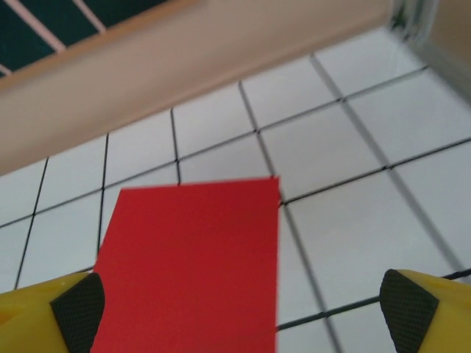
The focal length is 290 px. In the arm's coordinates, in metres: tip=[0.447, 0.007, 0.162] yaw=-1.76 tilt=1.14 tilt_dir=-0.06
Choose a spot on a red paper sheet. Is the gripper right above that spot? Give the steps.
Red paper sheet: pixel (185, 266)
Where the gripper would land: (300, 348)
Offset right in the image ≈ -0.094 m
Offset up in the image ≈ 0.071 m
Image right, in the arm's axes = (cos(yaw), sin(yaw)) = (cos(-1.76), sin(-1.76)) = (-0.188, -0.982)
Image up, in the arm's axes = (-sin(yaw), cos(yaw)) = (0.982, -0.188)
Move = offset right × image right + offset up × image up = -0.094 × (-0.188, -0.982) + 0.071 × (0.982, -0.188) = (0.087, 0.079) m
Target = tip + move = (0.447, 0.007) + (0.087, 0.079) = (0.534, 0.086) m
Distance to move = √(0.087² + 0.079²) = 0.118 m
Lined up (within 0.02 m)? 0.118 ≥ 0.02, so no
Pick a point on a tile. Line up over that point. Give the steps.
Tile: pixel (358, 228)
Where the gripper would land: (300, 348)
Offset right in the image ≈ 0.061 m
Offset up in the image ≈ 0.085 m
Image right, in the arm's axes = (cos(yaw), sin(yaw)) = (cos(-1.76), sin(-1.76)) = (-0.188, -0.982)
Image up, in the arm's axes = (-sin(yaw), cos(yaw)) = (0.982, -0.188)
Move = offset right × image right + offset up × image up = 0.061 × (-0.188, -0.982) + 0.085 × (0.982, -0.188) = (0.072, -0.076) m
Target = tip + move = (0.447, 0.007) + (0.072, -0.076) = (0.519, -0.069) m
Distance to move = √(0.072² + (-0.076)²) = 0.105 m
Already lined up (within 0.02 m)? 0.105 ≥ 0.02, so no
